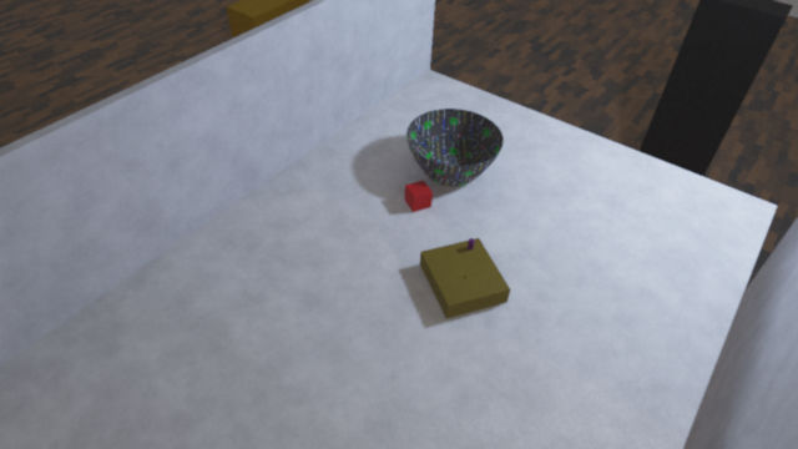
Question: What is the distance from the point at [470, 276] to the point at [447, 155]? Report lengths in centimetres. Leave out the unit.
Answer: 43

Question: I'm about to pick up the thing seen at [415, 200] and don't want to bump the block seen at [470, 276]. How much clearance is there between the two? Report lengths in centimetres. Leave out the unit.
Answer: 15

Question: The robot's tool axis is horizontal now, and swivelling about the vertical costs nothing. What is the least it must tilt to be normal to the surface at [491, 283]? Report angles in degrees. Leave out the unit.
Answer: 90

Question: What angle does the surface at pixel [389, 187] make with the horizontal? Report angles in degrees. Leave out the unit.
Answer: 0

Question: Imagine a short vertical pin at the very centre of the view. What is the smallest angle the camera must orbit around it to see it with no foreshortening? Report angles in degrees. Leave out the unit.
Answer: 45

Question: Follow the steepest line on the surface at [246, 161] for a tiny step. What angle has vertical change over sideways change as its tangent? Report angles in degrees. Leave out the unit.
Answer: 90

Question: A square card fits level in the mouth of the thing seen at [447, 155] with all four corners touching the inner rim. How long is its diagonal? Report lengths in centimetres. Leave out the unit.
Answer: 22

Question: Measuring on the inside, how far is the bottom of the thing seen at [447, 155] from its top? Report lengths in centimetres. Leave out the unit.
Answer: 10

